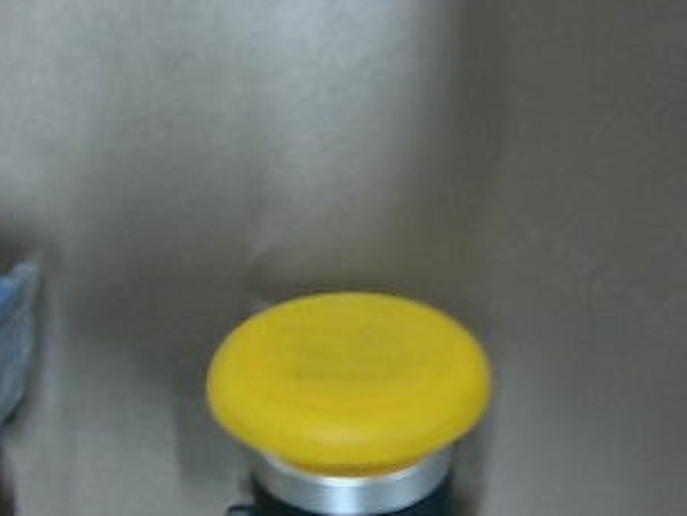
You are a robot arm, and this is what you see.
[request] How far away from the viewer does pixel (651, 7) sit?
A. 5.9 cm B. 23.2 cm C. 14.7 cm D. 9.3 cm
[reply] C
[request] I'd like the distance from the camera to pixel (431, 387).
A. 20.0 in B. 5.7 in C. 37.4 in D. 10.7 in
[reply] B
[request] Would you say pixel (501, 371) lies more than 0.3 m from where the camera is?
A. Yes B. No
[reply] B
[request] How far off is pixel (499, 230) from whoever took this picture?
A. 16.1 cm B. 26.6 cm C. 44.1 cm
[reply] A
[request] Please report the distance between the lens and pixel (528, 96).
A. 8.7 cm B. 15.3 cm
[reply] B
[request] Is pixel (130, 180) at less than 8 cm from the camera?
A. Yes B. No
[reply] B
